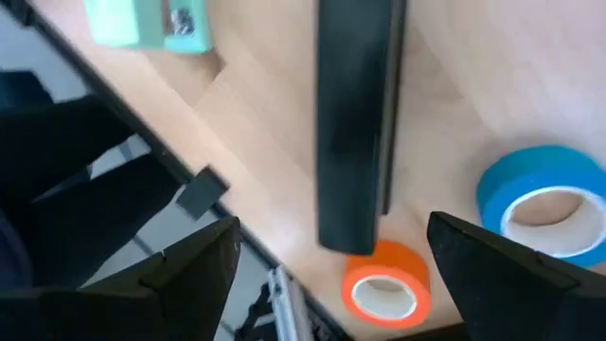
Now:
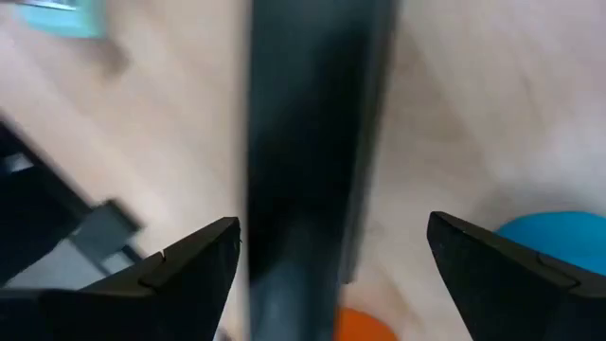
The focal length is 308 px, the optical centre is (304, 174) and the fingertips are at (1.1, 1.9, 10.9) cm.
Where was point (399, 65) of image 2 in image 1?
[410, 51]
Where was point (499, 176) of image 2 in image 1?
[491, 128]
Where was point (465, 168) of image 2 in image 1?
[464, 121]
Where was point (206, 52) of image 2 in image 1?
[280, 52]
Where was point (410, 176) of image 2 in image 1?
[425, 130]
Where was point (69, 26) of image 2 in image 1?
[192, 48]
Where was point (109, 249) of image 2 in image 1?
[204, 206]
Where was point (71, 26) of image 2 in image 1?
[194, 48]
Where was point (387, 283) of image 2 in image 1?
[413, 215]
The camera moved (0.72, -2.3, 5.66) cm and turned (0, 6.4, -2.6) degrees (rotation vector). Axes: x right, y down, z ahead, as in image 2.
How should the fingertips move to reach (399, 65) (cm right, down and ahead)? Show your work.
In image 1: (410, 51)
Lens distortion: small
With the camera's turn undone = (410, 51) rotated by (0, -6.4, 2.6) degrees = (378, 59)
Disparity in x = 378 - 399 = -21 px
Pixels from centre = 378 - 304 = 74 px
Depth = (focal length * move right - pixels from centre * move ahead) / disparity = (308 * 0.72 - 74 * 5.66) / (-21) = (221.76 - 418.84) / (-21) = -197.08 / (-21) = 9.4 cm
Right of the camera = (x - centre x) * depth / focal length = (399 - 304) * 9.4 / 308 = 2.9 cm
Down from the camera = (y - centre y) * depth / focal length = (65 - 174) * 9.4 / 308 = -3.3 cm
Offset = (right, down, depth) - fingertips = (2.9, -3.3, 9.4) - (1.1, 1.9, 10.9) = (1.8, -5.2, -1.5) cm
Would the fingertips close on that exact spot? no
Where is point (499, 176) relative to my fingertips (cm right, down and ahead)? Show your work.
In image 1: (491, 128)
Lens distortion: small
With the camera's turn undone = (491, 128) rotated by (0, -6.4, 2.6) degrees = (448, 138)
Disparity in x = 448 - 499 = -51 px
Pixels from centre = 448 - 304 = 144 px
Depth = (focal length * move right - pixels from centre * move ahead) / disparity = (308 * 0.72 - 144 * 5.66) / (-51) = (221.76 - 815.04) / (-51) = -593.28 / (-51) = 11.6 cm
Right of the camera = (x - centre x) * depth / focal length = (499 - 304) * 11.6 / 308 = 7.3 cm
Down from the camera = (y - centre y) * depth / focal length = (176 - 174) * 11.6 / 308 = 0.1 cm
Offset = (right, down, depth) - fingertips = (7.3, 0.1, 11.6) - (1.1, 1.9, 10.9) = (6.2, -1.8, 0.7) cm
Would the fingertips close on that exact spot? no
